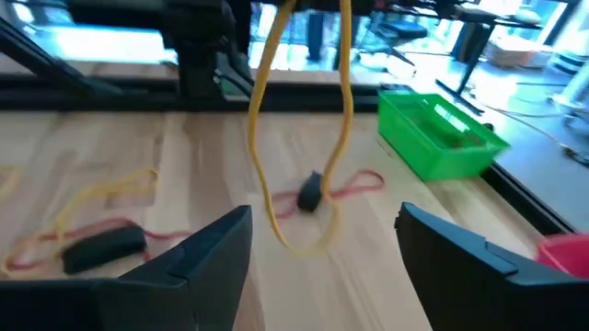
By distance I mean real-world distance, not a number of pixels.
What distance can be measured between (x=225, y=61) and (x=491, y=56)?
14.475 feet

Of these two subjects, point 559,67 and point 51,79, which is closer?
point 51,79

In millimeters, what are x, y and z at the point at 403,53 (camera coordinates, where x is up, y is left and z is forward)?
(1337, -1230, 3538)

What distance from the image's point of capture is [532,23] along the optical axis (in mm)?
2350

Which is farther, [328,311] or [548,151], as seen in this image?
[548,151]

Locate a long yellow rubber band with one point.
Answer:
[304,138]

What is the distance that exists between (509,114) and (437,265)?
3439mm

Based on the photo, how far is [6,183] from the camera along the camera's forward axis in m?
0.280

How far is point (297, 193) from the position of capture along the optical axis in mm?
327

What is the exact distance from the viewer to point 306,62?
293.1 centimetres

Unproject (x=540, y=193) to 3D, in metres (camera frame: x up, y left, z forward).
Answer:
(-0.175, -1.524, 1.873)

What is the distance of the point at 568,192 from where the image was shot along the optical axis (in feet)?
6.289

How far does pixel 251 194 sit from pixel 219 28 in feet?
0.688

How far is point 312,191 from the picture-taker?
303 mm

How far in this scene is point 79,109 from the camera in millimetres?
389

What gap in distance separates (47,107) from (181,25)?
0.207 meters

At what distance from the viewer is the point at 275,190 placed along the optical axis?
32.5 centimetres
